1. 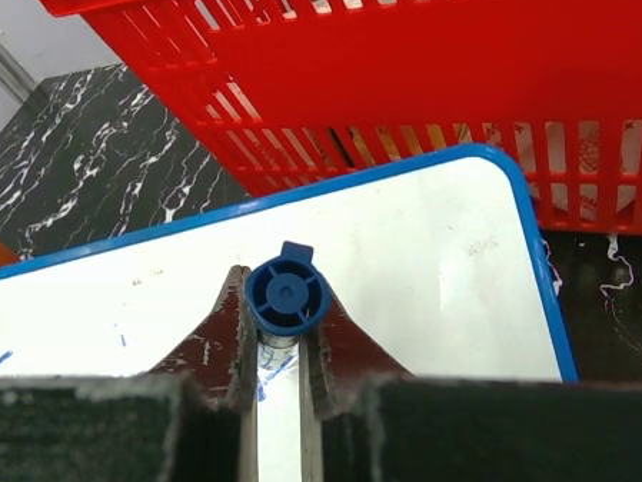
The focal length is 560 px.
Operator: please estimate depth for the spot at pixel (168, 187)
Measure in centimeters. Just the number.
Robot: 53.8
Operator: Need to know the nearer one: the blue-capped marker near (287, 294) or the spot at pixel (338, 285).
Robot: blue-capped marker near (287, 294)
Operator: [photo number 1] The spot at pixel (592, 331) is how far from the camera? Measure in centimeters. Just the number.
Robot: 31.5
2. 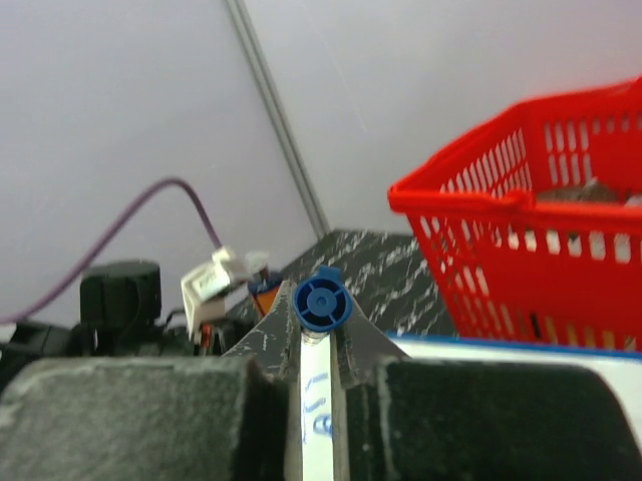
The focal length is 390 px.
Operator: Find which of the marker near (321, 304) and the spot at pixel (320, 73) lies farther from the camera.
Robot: spot at pixel (320, 73)
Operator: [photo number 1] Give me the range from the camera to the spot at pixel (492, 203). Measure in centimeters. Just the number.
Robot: 22.3
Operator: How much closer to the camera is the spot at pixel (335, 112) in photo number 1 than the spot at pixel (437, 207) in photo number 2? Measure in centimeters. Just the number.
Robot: 5.7
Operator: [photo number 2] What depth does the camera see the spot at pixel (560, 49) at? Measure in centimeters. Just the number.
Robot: 49.7
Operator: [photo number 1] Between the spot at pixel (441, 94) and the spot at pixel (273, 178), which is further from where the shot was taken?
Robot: spot at pixel (273, 178)
